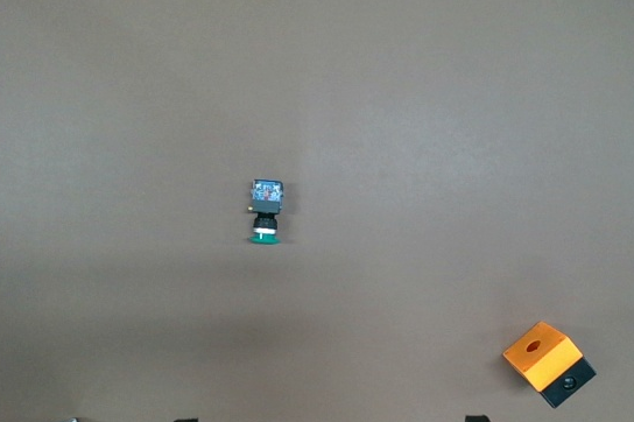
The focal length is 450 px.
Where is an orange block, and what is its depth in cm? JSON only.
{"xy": [542, 354], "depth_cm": 56.1}
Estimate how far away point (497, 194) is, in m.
0.592
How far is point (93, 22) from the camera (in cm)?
53.5
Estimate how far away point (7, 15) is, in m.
0.529
